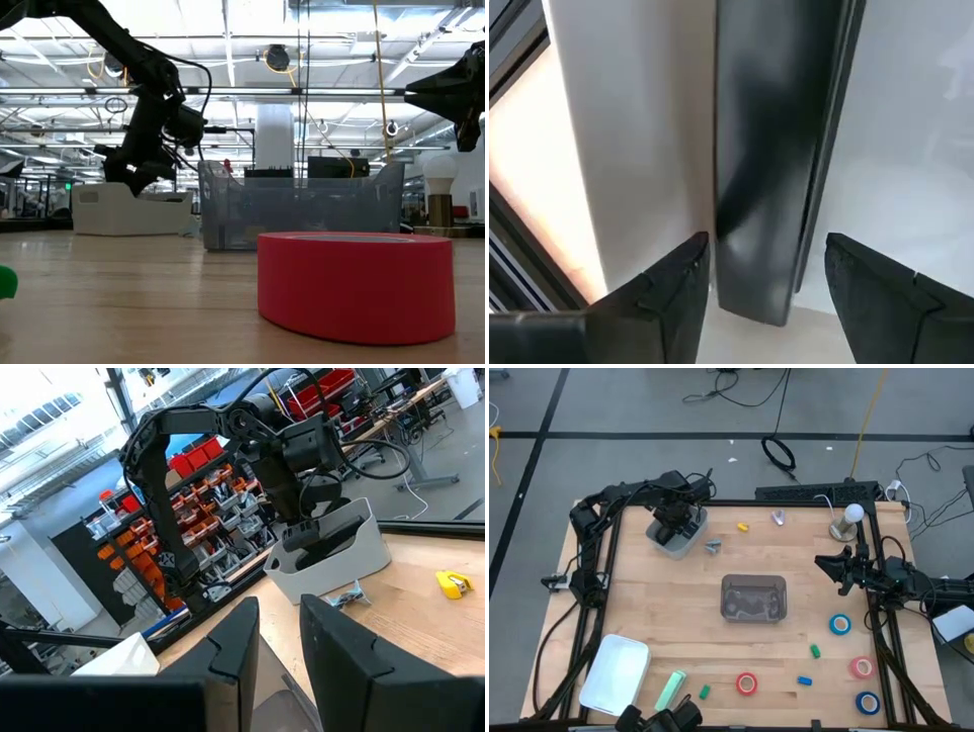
The lateral shift required before the jaws line up with the white container located at (346, 555) is 14 centimetres to the right.
The white container located at (346, 555) appears at a camera distance of 49 centimetres.
